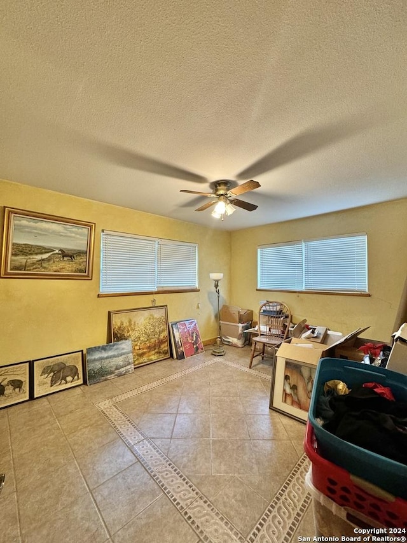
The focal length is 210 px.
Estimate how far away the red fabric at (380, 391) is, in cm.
103.4
